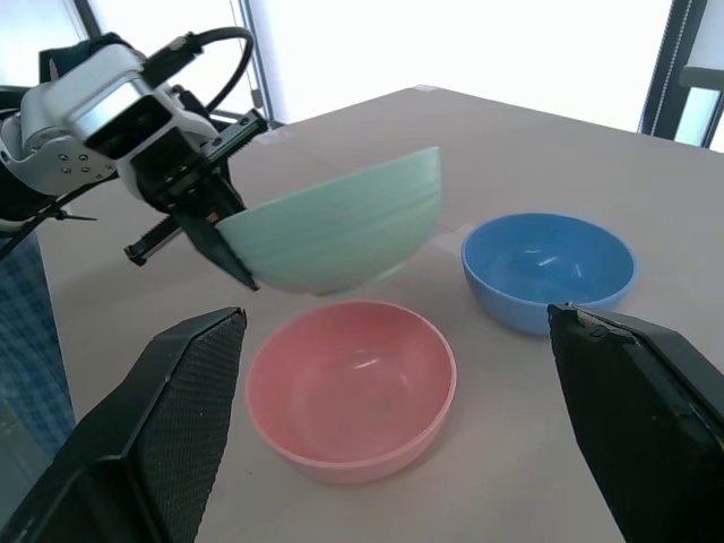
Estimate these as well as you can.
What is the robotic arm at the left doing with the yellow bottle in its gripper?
It is holding a pale green bowl, not a yellow bottle.
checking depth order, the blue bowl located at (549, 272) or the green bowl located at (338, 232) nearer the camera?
green bowl
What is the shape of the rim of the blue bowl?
The rim of the blue bowl is round.
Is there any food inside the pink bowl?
No, the pink bowl is empty.
